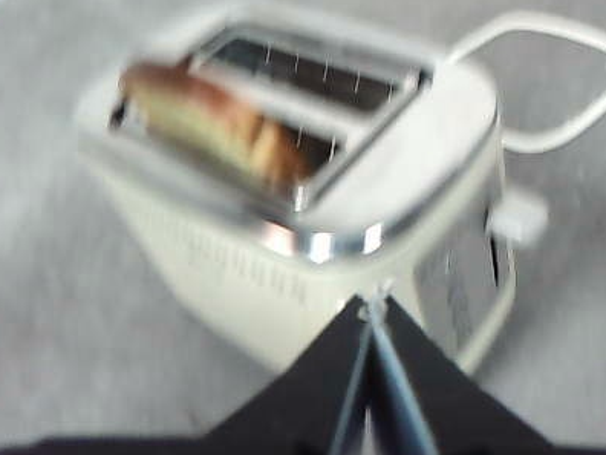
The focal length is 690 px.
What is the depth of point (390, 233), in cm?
31.1
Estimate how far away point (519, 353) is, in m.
0.451
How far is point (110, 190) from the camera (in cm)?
41.8
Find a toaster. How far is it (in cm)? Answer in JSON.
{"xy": [404, 210], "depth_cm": 31.5}
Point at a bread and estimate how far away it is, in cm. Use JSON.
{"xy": [190, 111], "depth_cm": 34.6}
